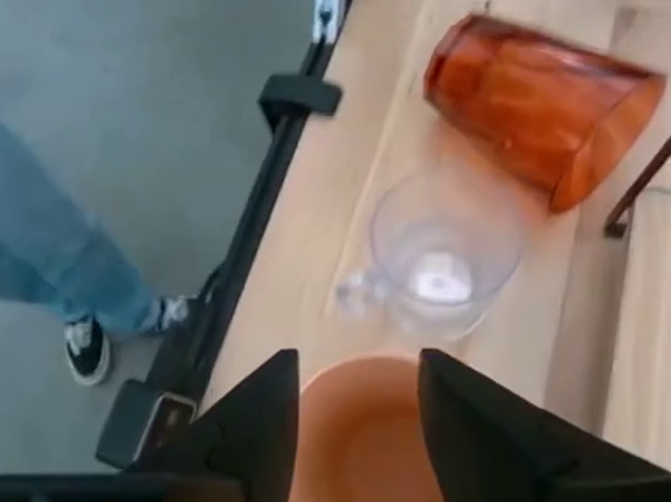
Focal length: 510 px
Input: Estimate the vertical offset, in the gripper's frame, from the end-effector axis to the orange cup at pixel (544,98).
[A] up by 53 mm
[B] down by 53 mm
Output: [A]
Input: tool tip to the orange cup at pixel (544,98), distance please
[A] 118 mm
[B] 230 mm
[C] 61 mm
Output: [B]
